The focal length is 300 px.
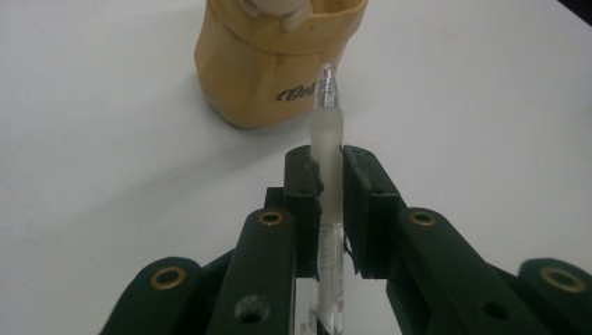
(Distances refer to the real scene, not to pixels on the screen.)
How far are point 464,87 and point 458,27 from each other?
0.288 feet

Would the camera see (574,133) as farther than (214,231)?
Yes

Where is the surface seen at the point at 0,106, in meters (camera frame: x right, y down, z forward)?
(-0.153, -0.032, 0.156)

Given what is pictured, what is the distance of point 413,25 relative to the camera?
0.289 m

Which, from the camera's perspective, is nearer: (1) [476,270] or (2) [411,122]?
(1) [476,270]

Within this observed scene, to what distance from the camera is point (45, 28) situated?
0.605 feet

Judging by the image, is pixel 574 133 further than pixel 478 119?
Yes

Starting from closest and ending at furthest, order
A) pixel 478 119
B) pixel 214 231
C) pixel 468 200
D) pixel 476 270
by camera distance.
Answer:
pixel 476 270
pixel 214 231
pixel 468 200
pixel 478 119

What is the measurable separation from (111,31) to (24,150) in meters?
0.094

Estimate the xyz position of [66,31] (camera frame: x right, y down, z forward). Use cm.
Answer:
(-14.3, -8.5, 18.7)

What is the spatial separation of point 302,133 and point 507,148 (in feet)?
0.565

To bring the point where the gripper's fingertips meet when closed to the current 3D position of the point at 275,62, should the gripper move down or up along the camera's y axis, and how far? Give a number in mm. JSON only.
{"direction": "up", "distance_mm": 50}

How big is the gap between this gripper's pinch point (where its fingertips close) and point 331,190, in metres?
0.015

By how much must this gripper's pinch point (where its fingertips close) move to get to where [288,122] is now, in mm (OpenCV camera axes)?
(-15, -31, 85)

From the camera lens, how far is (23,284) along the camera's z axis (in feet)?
0.408

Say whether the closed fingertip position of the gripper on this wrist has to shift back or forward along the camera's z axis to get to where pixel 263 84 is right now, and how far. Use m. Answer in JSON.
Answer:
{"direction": "forward", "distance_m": 0.036}

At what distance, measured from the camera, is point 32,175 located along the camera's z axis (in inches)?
5.70

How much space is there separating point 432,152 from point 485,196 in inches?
1.83

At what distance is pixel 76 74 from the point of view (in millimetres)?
175

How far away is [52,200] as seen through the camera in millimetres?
142

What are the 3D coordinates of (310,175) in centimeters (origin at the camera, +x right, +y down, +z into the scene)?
(0.4, 0.2, 9.0)

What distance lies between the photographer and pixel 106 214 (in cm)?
14.4

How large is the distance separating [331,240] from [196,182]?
0.097 meters

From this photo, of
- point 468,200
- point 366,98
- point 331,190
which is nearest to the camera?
point 331,190

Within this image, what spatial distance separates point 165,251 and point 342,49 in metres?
0.136

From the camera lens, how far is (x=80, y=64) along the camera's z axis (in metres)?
0.179

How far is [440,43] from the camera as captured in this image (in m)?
0.286
